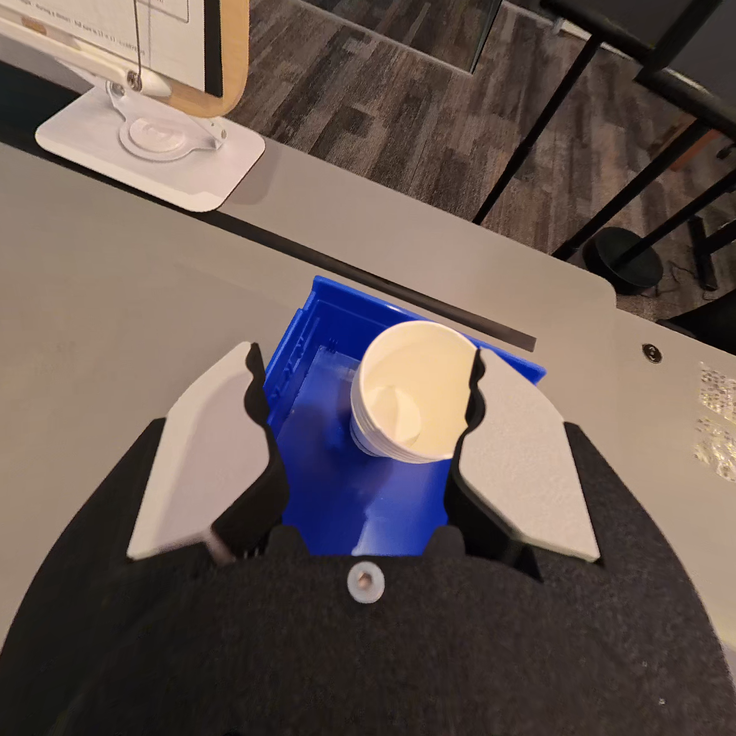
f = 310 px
From where this photo was taken, how far away is point (555,661)? Give it in cm.
approximately 4 centimetres
hey which is further back, point (536,243) or point (91,286)
point (536,243)
In this picture, how far from the camera is point (1,402)? Give it in cm.
approximately 27 centimetres
Nearer to camera: point (55,170), or point (633,161)?
point (55,170)
Depth to point (383,145), please. Give it in cm.
approximately 160 centimetres
Between point (536,243) and point (1,402), what's the distance? Give it in cm.
approximately 185 centimetres
